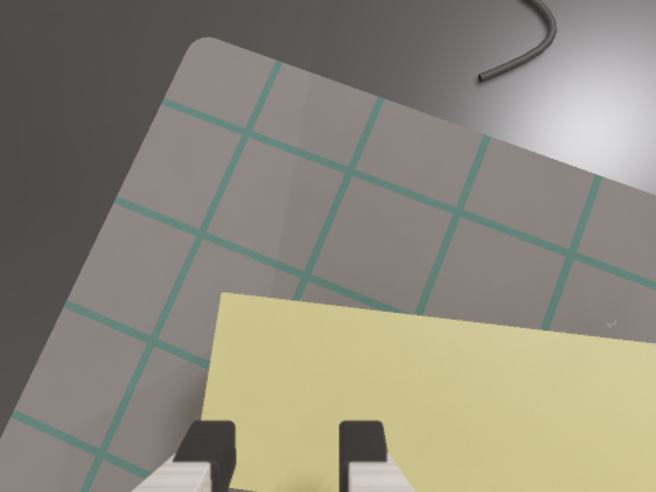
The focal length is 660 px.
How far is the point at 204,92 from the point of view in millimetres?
261

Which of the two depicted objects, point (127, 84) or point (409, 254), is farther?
point (127, 84)

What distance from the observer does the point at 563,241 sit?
238 mm

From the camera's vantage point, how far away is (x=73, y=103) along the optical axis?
265 mm

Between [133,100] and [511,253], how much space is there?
0.157 metres

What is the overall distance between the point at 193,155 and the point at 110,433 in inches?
4.20

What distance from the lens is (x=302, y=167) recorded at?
0.252 metres

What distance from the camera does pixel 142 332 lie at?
24.4 centimetres

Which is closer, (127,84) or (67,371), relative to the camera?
(67,371)

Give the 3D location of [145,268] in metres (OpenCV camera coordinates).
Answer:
(-0.068, 0.008, 0.249)

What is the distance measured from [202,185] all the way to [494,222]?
11.0 centimetres

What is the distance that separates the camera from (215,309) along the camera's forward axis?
0.244 metres

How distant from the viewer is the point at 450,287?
0.238m

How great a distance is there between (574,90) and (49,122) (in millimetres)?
204

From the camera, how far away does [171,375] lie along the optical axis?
24.0 centimetres

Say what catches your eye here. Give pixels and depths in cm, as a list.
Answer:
- block (474, 403): 16.3 cm

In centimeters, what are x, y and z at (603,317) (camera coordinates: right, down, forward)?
(9.7, 2.5, 23.2)
